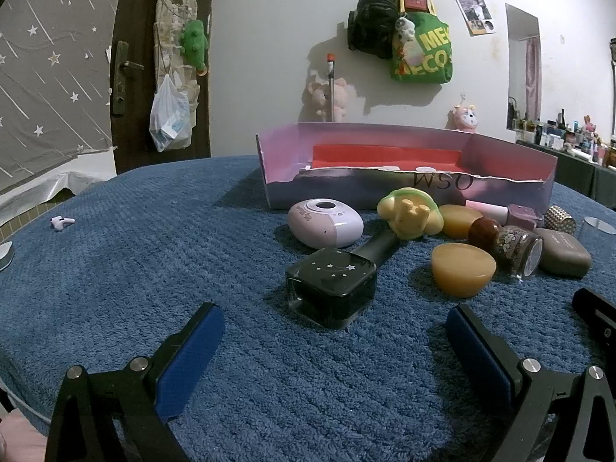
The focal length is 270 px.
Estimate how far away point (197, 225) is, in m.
0.20
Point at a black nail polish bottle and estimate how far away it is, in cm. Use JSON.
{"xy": [332, 288], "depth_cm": 10.8}
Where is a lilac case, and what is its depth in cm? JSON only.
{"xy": [325, 224], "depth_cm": 16.3}
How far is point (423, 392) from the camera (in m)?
0.08
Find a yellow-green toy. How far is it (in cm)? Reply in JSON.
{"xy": [410, 213], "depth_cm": 16.9}
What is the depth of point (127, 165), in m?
0.68
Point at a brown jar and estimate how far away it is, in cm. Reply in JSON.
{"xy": [511, 248], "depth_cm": 13.6}
